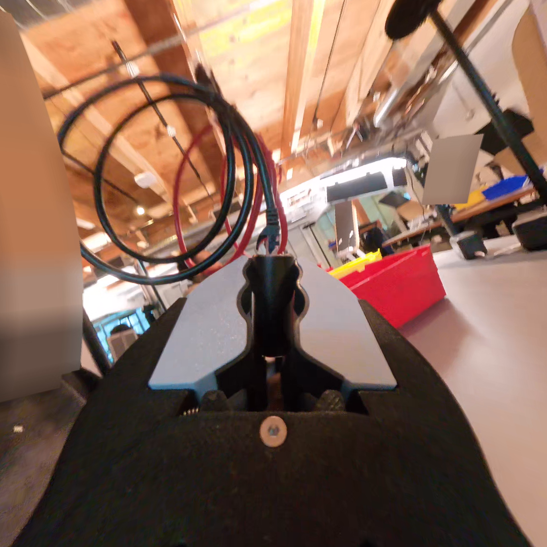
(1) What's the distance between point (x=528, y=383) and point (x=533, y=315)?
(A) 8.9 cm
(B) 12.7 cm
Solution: B
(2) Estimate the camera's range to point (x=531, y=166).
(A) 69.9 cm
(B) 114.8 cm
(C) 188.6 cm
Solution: B
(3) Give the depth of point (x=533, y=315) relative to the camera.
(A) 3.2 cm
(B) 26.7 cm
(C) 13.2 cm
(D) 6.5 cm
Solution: B
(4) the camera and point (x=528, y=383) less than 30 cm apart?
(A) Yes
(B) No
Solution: A
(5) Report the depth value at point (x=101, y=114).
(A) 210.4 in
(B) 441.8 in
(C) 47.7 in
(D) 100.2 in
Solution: D
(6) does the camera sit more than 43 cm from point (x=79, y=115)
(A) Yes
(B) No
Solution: B
